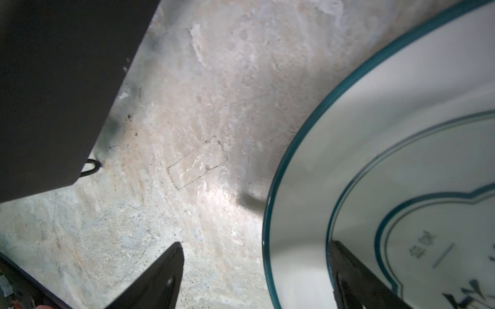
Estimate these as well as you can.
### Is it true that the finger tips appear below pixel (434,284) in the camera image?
no

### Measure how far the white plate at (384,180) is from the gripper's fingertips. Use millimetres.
75 mm

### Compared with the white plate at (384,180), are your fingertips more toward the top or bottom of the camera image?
bottom

